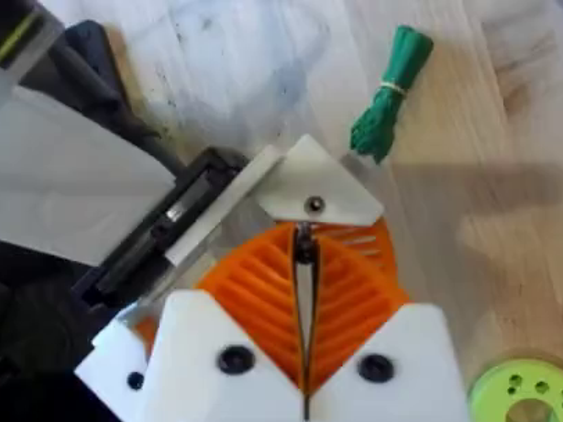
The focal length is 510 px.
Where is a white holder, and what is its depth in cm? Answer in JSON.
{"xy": [308, 195], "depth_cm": 23.8}
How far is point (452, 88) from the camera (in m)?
0.387
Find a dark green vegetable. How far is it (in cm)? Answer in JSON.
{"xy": [388, 90], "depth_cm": 37.3}
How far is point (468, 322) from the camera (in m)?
0.406
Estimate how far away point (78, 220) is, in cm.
21.8
